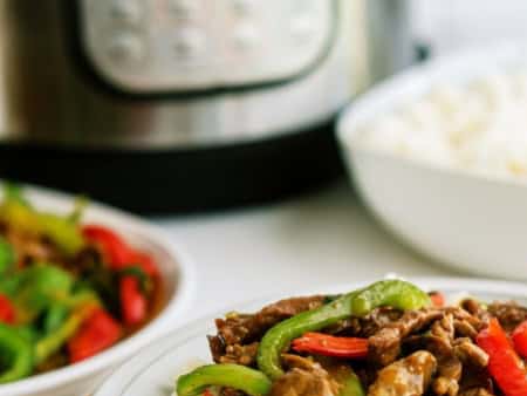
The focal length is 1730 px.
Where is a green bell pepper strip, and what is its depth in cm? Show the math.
Position in the image: (335, 315)
Edges: (258, 353), (413, 285)
Size in the image = √((413 - 258)² + (353 - 285)²) = 169 px
Physical size ≈ 6.3 cm
Distance from the camera = focal length × physical size / size in the image = 1730 × 6.3 / 169 = 64.5 cm
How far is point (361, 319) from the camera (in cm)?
63.9
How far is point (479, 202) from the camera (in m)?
0.844
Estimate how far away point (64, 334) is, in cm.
80.1
